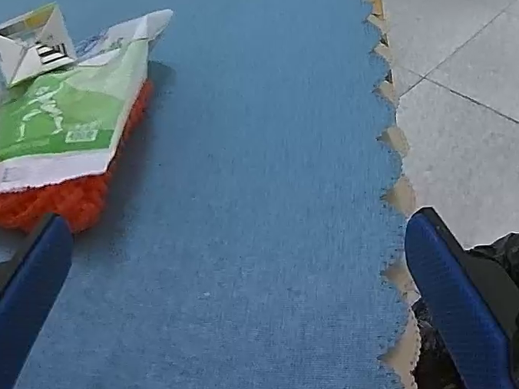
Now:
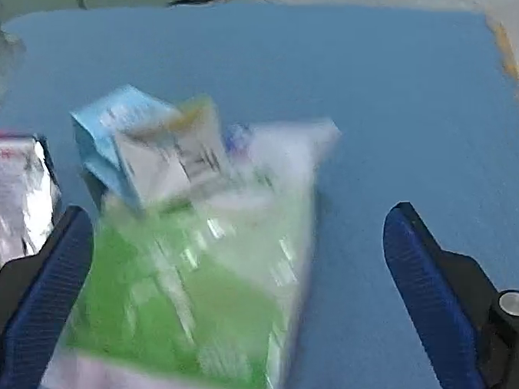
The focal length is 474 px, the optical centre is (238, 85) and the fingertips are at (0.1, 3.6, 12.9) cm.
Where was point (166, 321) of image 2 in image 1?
[44, 125]
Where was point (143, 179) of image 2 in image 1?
[9, 65]
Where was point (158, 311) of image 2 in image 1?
[40, 121]
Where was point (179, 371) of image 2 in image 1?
[50, 150]
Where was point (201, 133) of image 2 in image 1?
[53, 29]
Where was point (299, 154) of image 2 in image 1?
[146, 28]
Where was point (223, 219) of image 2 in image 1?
[84, 71]
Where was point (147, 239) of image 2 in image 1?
[34, 90]
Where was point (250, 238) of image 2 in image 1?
[101, 73]
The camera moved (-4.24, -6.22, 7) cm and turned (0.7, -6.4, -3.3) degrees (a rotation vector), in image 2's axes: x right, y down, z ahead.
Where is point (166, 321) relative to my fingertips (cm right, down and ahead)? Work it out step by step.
Same point in image 1: (44, 125)
Lens distortion: too large to triangulate
Depth ≈ 14.2 cm
Right of the camera ≈ -2.4 cm
Down from the camera ≈ 7.8 cm
From the fingertips = (right, down, depth) - fingertips = (-2.4, 7.8, 14.2) - (0.1, 3.6, 12.9) = (-2.5, 4.2, 1.3) cm
If I closed now, would that point be between the fingertips? no
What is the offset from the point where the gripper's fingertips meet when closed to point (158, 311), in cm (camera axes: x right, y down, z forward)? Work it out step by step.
Same point in image 1: (40, 121)
Lens distortion: too large to triangulate
Depth ≈ 14.6 cm
Right of the camera ≈ -2.7 cm
Down from the camera ≈ 7.7 cm
From the fingertips = (right, down, depth) - fingertips = (-2.7, 7.7, 14.6) - (0.1, 3.6, 12.9) = (-2.8, 4.1, 1.7) cm
If I closed now, would that point be between the fingertips? no
